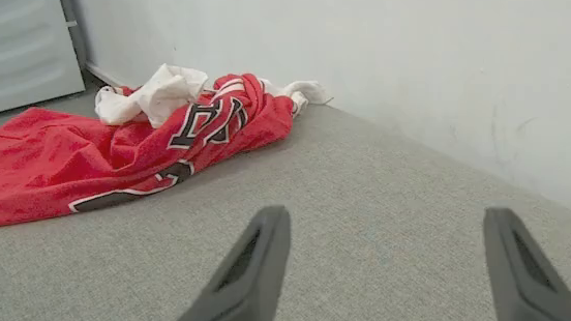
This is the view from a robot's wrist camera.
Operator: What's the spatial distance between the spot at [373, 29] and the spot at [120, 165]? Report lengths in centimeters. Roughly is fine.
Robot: approximately 38 cm
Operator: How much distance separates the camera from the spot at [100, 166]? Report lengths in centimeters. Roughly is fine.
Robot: approximately 40 cm
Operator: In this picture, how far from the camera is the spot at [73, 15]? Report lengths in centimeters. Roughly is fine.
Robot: approximately 163 cm
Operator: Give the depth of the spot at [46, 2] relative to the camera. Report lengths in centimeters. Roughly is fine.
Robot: approximately 155 cm
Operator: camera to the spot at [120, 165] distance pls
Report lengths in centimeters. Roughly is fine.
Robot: approximately 41 cm
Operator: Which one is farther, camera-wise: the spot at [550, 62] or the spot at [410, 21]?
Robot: the spot at [410, 21]
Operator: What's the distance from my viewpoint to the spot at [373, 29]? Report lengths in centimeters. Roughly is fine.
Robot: approximately 65 cm
